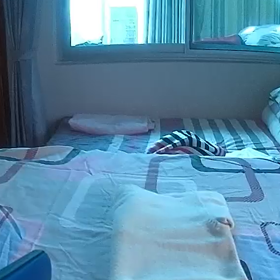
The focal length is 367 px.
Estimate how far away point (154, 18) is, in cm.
237.8
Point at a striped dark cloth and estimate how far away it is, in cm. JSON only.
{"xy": [188, 142], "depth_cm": 141.4}
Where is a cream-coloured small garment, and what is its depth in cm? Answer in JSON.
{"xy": [175, 245], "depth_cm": 53.0}
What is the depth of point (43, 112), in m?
2.364
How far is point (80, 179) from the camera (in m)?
0.807
